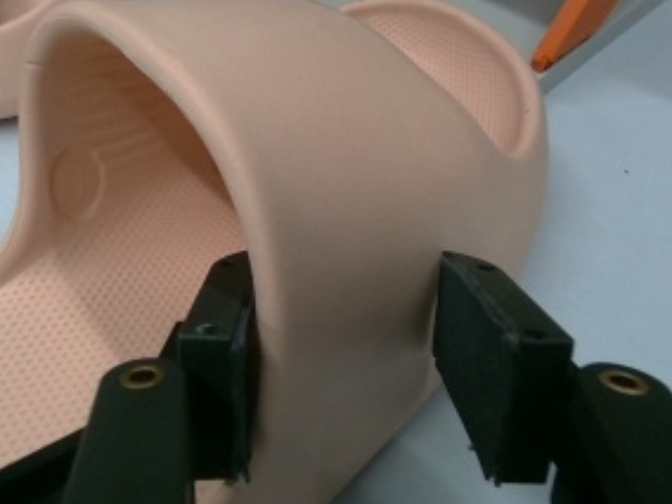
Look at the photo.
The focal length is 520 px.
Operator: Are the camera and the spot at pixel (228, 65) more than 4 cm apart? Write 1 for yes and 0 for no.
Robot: 1
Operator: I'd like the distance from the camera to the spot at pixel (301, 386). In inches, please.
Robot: 2.9 in.
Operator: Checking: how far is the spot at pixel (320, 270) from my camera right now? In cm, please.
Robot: 7.0 cm.
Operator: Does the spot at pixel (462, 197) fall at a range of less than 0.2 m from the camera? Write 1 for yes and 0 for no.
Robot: 1
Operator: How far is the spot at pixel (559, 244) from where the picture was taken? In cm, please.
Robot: 16.4 cm.
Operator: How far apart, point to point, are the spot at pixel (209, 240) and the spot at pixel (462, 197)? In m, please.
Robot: 0.073 m.
